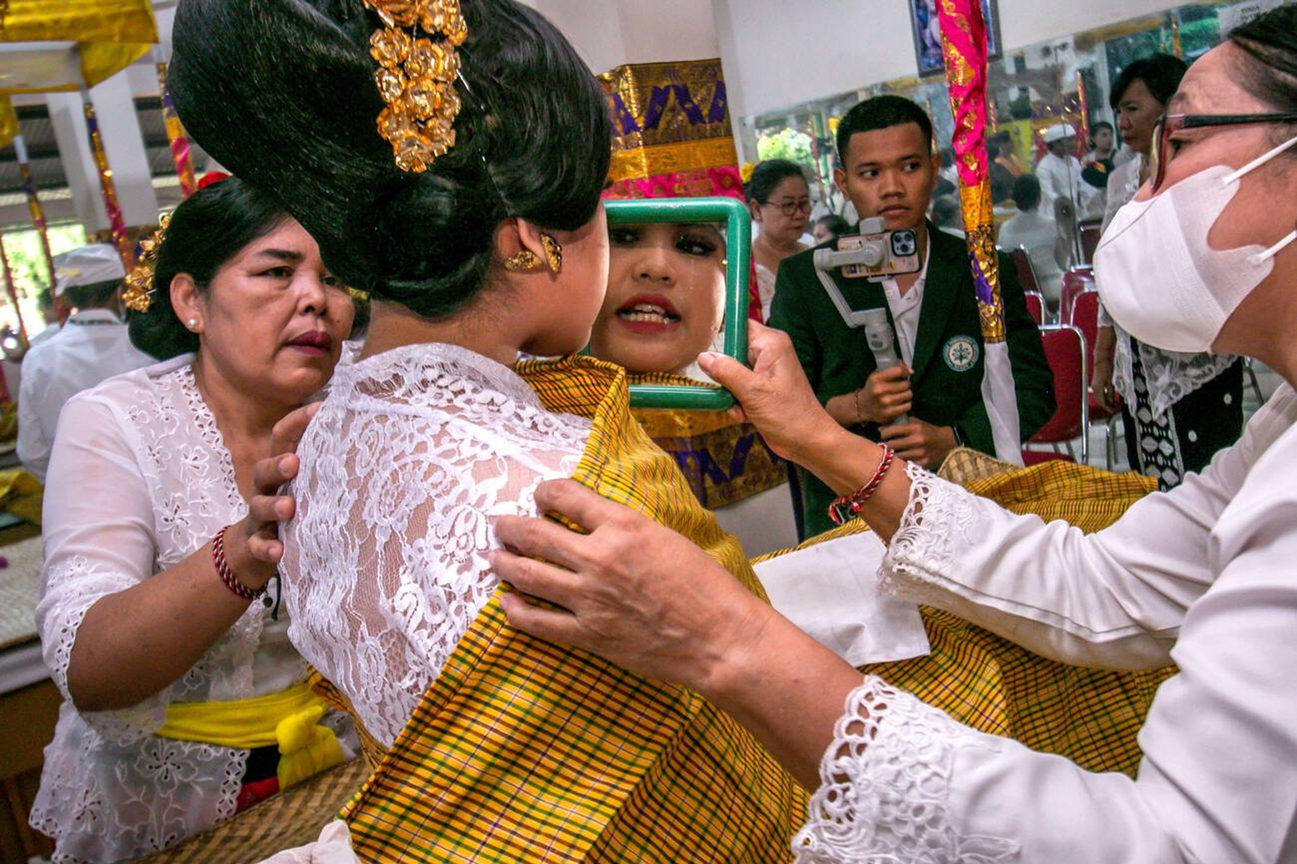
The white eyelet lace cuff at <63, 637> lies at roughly 47.3 in from the camera.
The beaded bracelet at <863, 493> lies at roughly 45.4 in from the camera.
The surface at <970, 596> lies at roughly 44.0 in from the camera.
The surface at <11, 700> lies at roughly 70.9 in from the camera.
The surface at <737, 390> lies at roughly 44.9 in from the camera.
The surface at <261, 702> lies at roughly 51.5 in from the camera.
